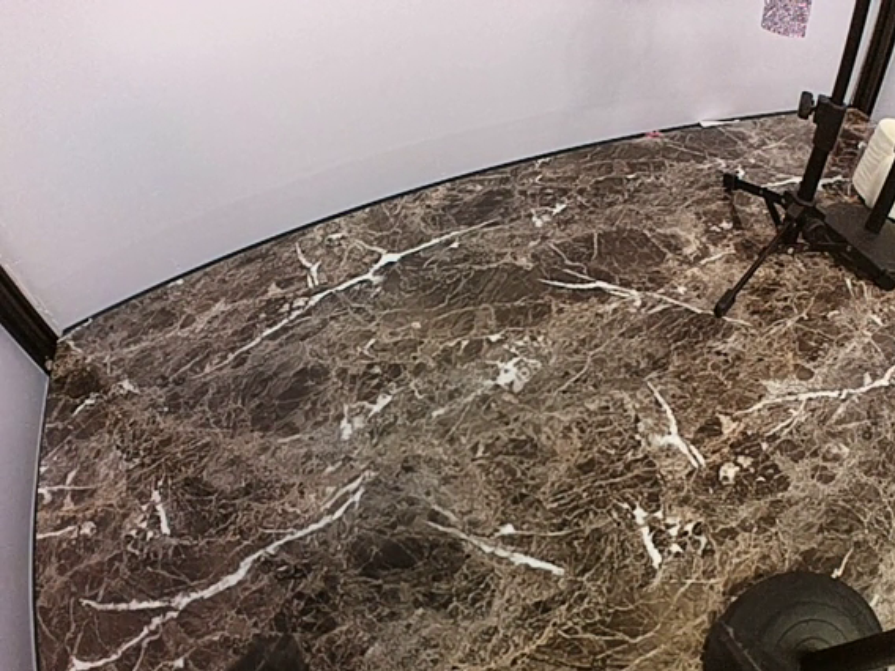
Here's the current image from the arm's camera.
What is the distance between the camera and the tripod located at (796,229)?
0.398 m

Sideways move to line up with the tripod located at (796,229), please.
Right by 0.255 m

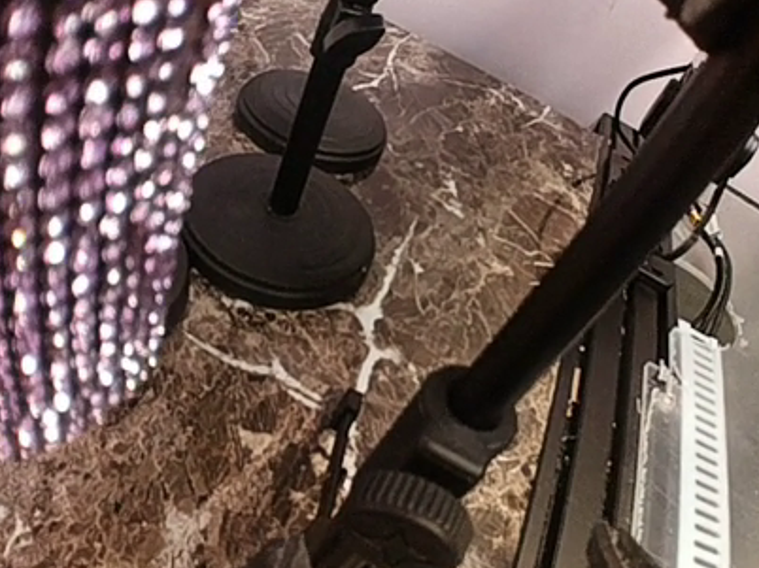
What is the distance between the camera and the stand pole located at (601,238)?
0.086 m

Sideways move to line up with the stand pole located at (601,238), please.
Right by 0.020 m

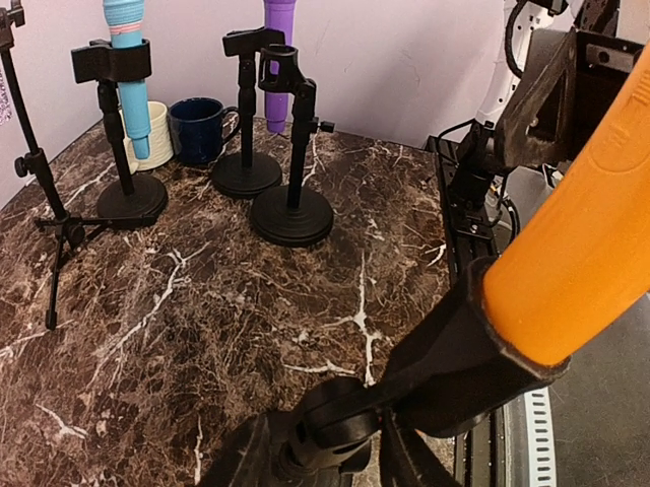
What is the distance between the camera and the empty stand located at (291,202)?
0.453 m

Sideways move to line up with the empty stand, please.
Left by 0.037 m

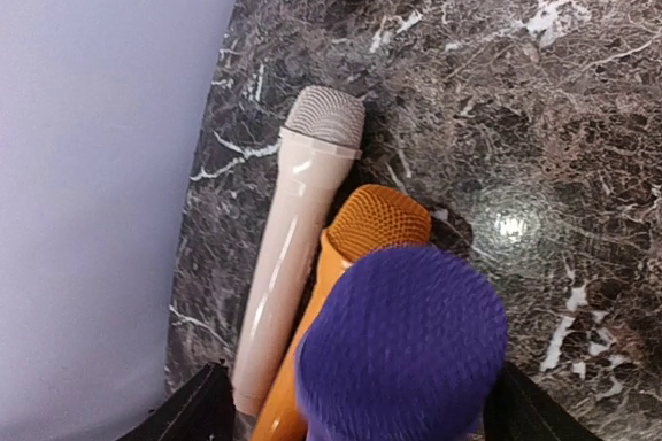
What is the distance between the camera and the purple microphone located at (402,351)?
0.084 m

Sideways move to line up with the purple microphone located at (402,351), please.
Right by 0.010 m

